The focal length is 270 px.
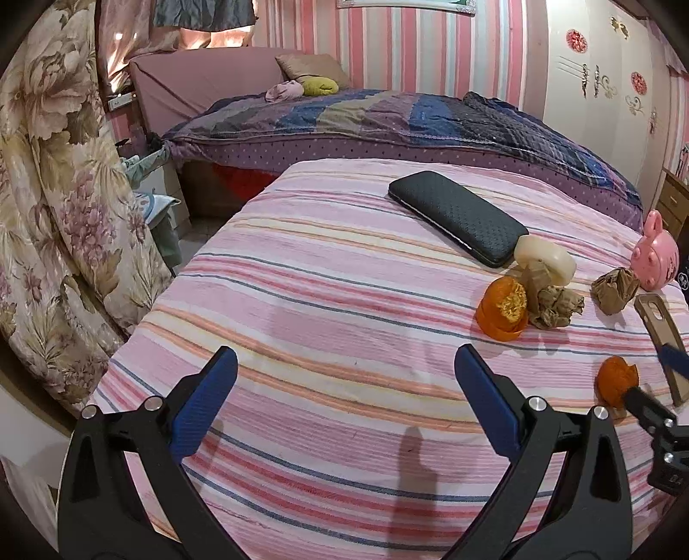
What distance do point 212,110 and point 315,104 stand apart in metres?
0.681

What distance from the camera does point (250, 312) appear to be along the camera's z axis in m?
0.177

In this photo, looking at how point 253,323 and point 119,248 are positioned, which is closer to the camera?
point 253,323

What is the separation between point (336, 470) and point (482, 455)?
0.076 meters

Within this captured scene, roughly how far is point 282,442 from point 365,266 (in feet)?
0.465

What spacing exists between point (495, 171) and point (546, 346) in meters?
0.279

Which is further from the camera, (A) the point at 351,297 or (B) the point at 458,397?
(A) the point at 351,297

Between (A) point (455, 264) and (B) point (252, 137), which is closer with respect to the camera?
(A) point (455, 264)

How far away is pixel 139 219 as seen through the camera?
0.990ft

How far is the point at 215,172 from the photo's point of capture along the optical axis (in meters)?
1.000

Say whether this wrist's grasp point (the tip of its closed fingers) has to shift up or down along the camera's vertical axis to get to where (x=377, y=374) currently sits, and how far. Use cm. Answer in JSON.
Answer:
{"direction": "down", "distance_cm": 2.3}

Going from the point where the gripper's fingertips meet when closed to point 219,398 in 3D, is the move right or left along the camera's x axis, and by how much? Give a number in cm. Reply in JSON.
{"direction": "left", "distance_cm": 4.8}

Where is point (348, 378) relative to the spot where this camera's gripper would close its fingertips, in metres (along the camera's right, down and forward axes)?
(0.003, 0.024, 0.012)

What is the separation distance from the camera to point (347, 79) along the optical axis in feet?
6.923

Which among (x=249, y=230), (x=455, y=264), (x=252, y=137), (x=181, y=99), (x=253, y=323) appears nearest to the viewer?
(x=253, y=323)

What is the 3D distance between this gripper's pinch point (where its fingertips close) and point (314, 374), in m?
0.031

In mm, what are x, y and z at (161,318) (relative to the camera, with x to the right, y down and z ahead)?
(-142, 34, 170)

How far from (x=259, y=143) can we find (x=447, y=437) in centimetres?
99.0

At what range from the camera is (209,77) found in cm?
115.1

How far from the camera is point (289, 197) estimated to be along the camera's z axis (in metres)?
0.301

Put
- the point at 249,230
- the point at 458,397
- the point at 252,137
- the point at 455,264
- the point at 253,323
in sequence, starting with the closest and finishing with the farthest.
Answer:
the point at 458,397
the point at 253,323
the point at 455,264
the point at 249,230
the point at 252,137

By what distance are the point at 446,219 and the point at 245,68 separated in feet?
6.601

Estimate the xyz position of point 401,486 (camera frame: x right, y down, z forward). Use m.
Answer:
(0.027, 0.101, 0.095)

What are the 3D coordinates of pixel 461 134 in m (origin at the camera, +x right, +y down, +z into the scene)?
(0.355, -0.422, 0.672)

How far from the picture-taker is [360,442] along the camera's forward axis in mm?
114

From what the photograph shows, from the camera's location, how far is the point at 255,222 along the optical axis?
26.1 centimetres

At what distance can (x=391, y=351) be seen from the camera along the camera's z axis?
0.155 m
